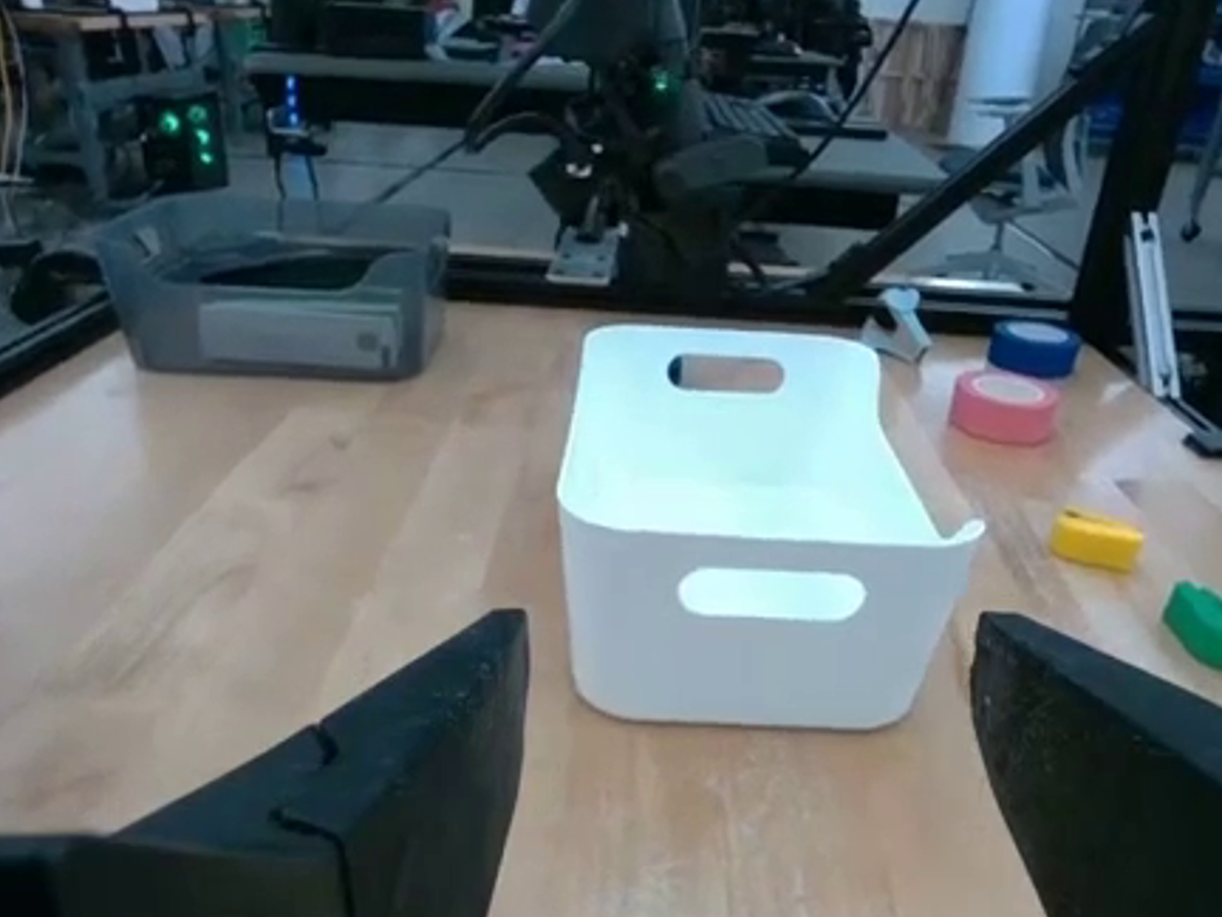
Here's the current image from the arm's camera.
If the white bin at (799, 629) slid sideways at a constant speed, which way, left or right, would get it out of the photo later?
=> left
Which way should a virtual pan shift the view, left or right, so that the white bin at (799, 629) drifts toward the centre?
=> right
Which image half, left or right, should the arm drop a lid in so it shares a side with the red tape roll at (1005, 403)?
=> right
